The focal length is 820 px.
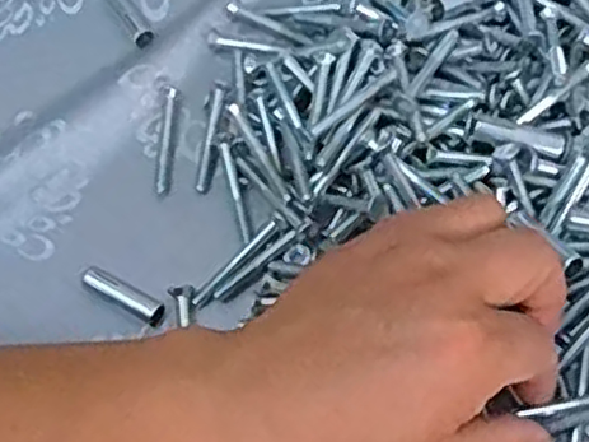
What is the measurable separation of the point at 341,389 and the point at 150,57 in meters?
0.23

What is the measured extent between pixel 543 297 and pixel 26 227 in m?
0.24

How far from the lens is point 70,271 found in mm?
388

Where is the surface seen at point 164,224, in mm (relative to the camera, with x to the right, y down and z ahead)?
(-61, 2, 392)

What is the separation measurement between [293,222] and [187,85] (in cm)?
9.8

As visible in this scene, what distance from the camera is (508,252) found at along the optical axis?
28.7 centimetres

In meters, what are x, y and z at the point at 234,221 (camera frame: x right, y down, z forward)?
(-0.028, 0.000, 0.388)

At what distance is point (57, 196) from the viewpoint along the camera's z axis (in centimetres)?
40.1

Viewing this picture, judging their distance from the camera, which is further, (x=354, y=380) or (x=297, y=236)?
(x=297, y=236)

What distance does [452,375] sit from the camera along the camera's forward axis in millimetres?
258

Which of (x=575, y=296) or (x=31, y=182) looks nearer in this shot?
(x=575, y=296)

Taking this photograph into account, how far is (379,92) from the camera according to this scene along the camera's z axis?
1.239 ft

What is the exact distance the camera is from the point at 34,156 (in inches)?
15.93

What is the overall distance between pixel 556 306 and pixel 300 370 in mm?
108

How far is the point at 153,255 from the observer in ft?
1.27

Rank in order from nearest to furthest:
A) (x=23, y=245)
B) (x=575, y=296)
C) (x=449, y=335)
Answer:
1. (x=449, y=335)
2. (x=575, y=296)
3. (x=23, y=245)

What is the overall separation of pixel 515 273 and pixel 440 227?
31 mm

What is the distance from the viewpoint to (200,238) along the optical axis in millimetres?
386

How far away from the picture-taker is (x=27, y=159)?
404 millimetres

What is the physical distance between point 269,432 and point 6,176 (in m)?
0.21

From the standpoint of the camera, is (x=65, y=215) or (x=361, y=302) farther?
(x=65, y=215)

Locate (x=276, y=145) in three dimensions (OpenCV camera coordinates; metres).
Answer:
(-0.008, -0.036, 0.397)

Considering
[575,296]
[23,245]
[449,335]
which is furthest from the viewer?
[23,245]
